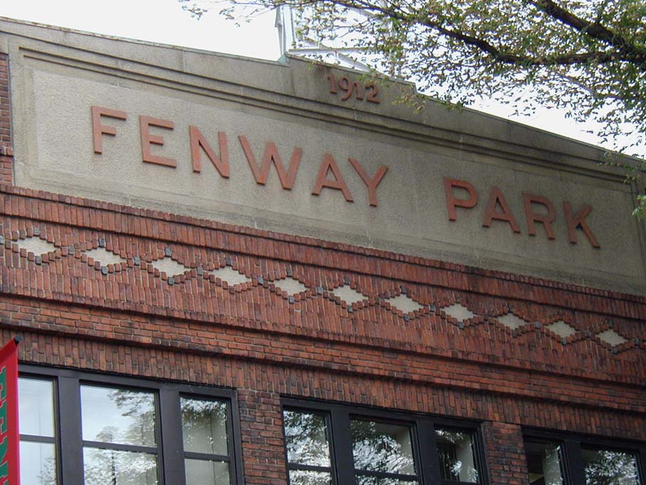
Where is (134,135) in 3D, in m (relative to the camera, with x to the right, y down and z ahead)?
(-2.34, -1.32, 17.59)

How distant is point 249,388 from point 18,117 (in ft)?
13.9

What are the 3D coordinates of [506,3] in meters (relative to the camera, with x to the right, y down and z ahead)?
(2.45, -3.18, 18.84)

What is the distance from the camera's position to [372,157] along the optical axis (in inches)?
768

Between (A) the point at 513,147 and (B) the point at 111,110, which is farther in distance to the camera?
(A) the point at 513,147

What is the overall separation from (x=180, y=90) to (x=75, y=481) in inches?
219

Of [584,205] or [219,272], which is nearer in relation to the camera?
[219,272]

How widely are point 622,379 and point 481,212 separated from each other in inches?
120

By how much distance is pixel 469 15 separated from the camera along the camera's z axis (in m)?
18.9

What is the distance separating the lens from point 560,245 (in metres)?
20.5

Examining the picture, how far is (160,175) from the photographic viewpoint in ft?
57.6

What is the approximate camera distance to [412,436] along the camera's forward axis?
58.8 feet

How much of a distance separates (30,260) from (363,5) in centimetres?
576

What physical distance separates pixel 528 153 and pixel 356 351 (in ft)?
15.8

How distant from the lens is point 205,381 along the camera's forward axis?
54.5 feet

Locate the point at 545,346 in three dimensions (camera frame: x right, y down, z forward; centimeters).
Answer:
(307, 144, 1949)

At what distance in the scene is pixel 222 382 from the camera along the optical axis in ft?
55.0

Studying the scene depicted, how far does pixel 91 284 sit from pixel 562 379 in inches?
271

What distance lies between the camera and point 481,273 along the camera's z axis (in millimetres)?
19499

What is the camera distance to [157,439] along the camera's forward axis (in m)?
16.0
